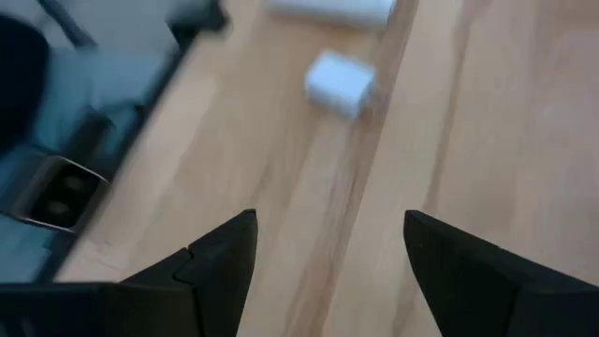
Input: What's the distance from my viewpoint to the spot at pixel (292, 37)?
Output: about 273 millimetres
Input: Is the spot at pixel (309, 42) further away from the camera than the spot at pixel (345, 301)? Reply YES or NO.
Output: YES
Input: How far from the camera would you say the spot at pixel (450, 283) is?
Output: about 78 millimetres
